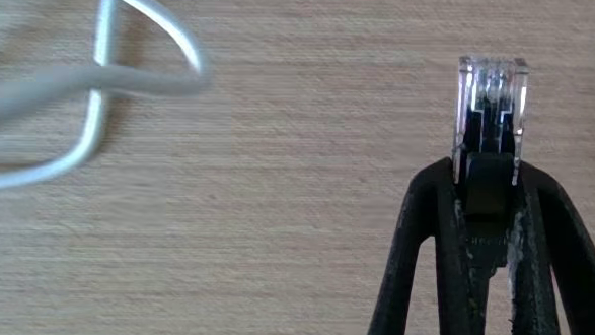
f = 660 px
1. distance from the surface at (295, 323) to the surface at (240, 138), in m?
Roughly 0.053 metres in a straight line.
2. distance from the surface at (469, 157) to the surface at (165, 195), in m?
Roughly 0.082 metres in a straight line.
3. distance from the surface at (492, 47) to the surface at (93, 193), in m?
Roughly 0.103 metres in a straight line.
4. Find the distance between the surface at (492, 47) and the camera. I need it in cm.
Somewhere near 15.0 centimetres.
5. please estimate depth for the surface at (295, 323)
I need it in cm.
The surface at (295, 323) sits about 18.0 centimetres away.
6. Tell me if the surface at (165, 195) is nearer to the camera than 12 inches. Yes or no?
Yes.
